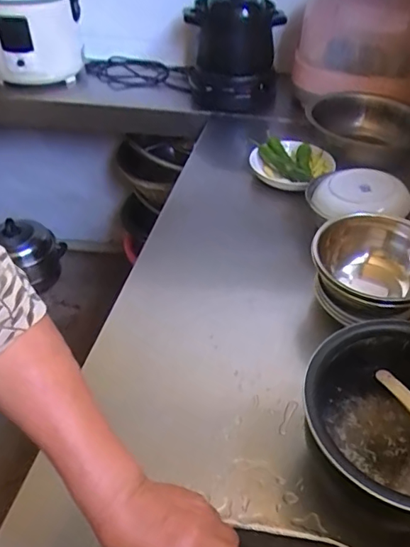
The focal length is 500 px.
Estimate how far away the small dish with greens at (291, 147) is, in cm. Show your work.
Endpoints: (249, 165), (335, 165)
Actual size ≈ 18.4 cm
Size in pixels = 335 - 249 = 86 px
Depth = focal length × actual size / size in pixels = 500 × 18.4 / 86 = 107.0 cm
